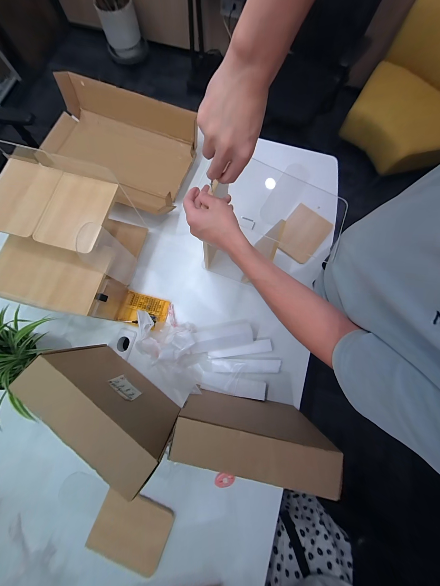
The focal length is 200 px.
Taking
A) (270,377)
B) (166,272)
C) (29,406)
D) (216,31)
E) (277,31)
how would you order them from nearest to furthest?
(277,31), (29,406), (270,377), (166,272), (216,31)

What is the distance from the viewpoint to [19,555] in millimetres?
530

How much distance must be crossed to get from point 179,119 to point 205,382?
0.936 m

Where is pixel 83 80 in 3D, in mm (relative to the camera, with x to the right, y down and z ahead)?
(-511, -792, 762)

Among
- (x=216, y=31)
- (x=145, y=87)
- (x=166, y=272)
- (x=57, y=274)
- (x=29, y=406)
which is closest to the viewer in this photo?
(x=29, y=406)

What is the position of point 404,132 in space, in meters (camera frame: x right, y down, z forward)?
(1.219, -1.061, 1.349)

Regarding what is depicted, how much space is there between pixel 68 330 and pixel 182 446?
1.823ft

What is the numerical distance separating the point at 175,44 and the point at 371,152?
6.374ft

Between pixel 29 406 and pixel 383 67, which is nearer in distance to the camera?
pixel 29 406

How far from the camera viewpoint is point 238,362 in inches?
25.90

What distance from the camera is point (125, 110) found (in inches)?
30.51

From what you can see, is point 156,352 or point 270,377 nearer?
point 156,352

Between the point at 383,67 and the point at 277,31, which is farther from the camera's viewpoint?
the point at 383,67

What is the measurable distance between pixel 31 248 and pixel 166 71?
93.15 inches

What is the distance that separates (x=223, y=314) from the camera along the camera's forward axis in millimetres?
725

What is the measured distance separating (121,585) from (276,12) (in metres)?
1.103

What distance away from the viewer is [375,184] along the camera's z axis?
1606 millimetres

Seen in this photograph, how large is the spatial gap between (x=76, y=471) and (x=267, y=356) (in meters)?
0.659

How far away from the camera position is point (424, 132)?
1.312m

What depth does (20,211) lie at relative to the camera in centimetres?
50.0

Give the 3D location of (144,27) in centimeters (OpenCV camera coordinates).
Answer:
(-63.1, -221.9, 170.8)

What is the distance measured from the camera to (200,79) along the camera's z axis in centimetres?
175.4

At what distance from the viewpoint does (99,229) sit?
502mm
